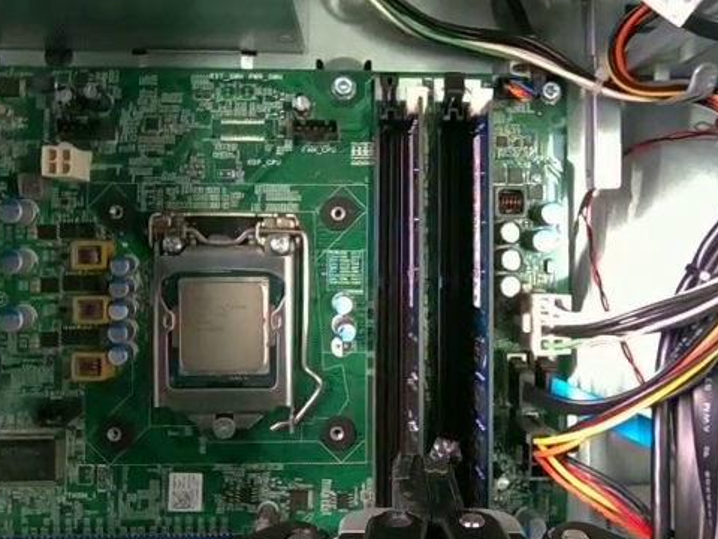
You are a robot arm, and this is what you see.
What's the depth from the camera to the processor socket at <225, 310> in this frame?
It's about 7.7 inches away.
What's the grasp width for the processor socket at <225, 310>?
I'd say 1.1 inches.
